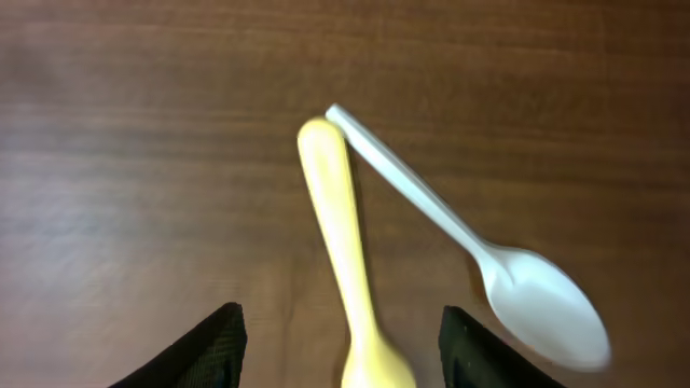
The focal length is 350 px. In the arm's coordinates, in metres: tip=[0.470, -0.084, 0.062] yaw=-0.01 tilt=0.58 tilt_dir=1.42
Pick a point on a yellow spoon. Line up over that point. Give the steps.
Yellow spoon: pixel (343, 237)
Where the gripper would land: (327, 287)
Gap right in the image ≈ 0.007 m
Gap up in the image ≈ 0.023 m
Image right, in the arm's axes = (cos(yaw), sin(yaw)) = (cos(-0.01), sin(-0.01)) = (1.000, -0.010)
Image up, in the arm's axes = (-sin(yaw), cos(yaw)) = (0.010, 1.000)
Move = gap right × image right + gap up × image up = 0.007 × (1.000, -0.010) + 0.023 × (0.010, 1.000) = (0.007, 0.023) m
Target = tip + move = (0.470, -0.084) + (0.007, 0.023) = (0.477, -0.061) m
Distance to move = √(0.007² + 0.023²) = 0.024 m
Lined up to begin with (within 0.02 m)? 0.024 ≥ 0.02, so no
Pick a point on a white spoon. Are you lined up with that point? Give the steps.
White spoon: pixel (518, 291)
Where the gripper would land: (327, 287)
Gap right in the image ≈ 0.091 m
Gap up in the image ≈ -0.002 m
Image right, in the arm's axes = (cos(yaw), sin(yaw)) = (cos(-0.01), sin(-0.01)) = (1.000, -0.010)
Image up, in the arm's axes = (-sin(yaw), cos(yaw)) = (0.010, 1.000)
Move = gap right × image right + gap up × image up = 0.091 × (1.000, -0.010) + (-0.002) × (0.010, 1.000) = (0.091, -0.003) m
Target = tip + move = (0.470, -0.084) + (0.091, -0.003) = (0.561, -0.087) m
Distance to move = √(0.091² + (-0.003)²) = 0.091 m
Lined up (within 0.02 m)? 0.091 ≥ 0.02, so no
